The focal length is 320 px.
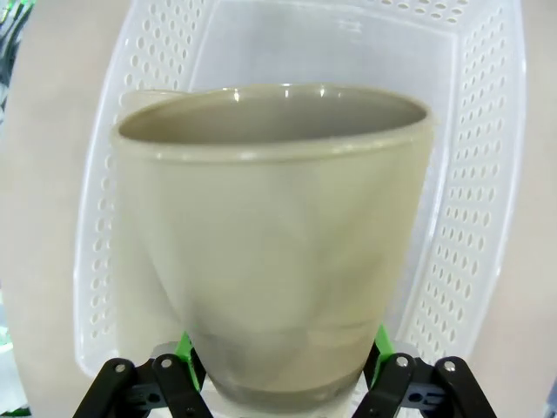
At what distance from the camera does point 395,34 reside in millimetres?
180

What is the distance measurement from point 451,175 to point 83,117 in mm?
287

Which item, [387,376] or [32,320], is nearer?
[387,376]

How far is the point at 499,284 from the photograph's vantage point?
0.596 ft

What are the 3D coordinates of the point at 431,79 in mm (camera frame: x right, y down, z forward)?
(101, -96, 180)

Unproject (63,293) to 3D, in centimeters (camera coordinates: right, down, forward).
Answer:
(-20.4, 6.7, 24.2)

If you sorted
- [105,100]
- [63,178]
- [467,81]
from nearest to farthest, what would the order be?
[105,100], [467,81], [63,178]

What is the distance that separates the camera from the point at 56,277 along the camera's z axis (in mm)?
242

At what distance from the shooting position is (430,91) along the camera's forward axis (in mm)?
180

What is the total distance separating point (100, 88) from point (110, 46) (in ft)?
0.130

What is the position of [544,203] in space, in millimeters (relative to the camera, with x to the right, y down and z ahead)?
(191, -14, 171)

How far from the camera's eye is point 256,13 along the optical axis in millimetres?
194

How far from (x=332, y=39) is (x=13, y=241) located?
0.359m

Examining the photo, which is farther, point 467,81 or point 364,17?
point 364,17

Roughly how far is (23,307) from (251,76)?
1.092ft

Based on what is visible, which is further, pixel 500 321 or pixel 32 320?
pixel 32 320

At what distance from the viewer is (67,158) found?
0.750 feet

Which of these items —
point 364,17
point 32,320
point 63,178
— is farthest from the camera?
point 32,320

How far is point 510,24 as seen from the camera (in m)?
0.104

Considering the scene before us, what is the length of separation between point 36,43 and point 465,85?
1.337ft

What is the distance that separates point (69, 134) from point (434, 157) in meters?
0.291

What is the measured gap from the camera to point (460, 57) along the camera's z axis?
17.0 cm

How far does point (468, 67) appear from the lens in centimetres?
16.0
